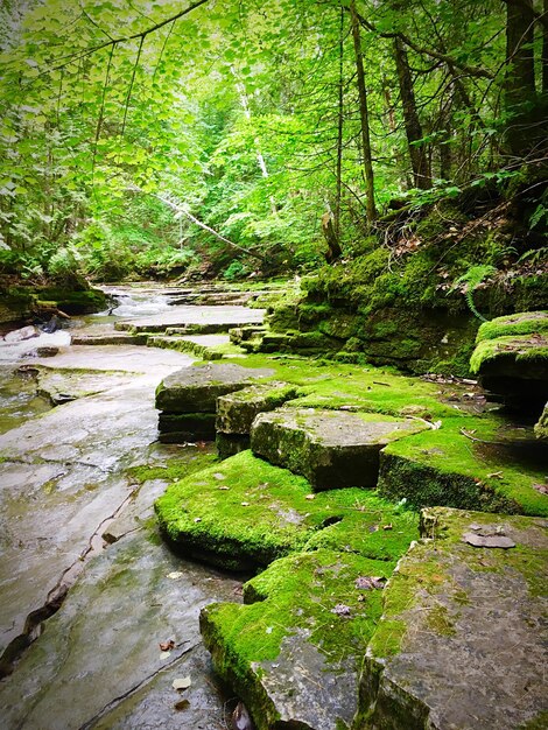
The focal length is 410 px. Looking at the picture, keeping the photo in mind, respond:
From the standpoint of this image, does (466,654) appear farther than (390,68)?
No

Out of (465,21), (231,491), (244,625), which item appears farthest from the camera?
(465,21)

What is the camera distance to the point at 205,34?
4.82 metres

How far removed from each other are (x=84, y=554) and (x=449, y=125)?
20.8ft

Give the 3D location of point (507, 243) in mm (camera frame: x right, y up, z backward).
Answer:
(2268, 1182, -3980)

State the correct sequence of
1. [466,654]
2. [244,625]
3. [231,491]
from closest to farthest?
1. [466,654]
2. [244,625]
3. [231,491]

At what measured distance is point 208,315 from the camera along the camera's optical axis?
1101cm

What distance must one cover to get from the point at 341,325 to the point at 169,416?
231cm

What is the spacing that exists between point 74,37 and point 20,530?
400 centimetres

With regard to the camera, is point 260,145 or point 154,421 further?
point 260,145

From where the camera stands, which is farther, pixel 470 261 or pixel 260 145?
pixel 260 145

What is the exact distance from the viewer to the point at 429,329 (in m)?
4.20

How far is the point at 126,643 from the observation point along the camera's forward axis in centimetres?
175

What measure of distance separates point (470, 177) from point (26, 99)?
4.65 m

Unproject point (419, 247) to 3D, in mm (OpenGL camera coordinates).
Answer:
(1590, 1283, -4492)

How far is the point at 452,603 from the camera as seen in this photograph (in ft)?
3.87

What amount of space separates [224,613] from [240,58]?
6818mm

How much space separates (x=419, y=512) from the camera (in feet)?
6.65

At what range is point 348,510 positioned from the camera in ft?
7.22

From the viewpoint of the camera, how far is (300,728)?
113 centimetres

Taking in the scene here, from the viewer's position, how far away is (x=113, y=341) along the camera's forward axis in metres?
9.38

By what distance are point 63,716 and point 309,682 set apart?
92 centimetres

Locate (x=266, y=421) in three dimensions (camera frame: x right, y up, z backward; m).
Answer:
(-0.05, -0.40, -2.87)
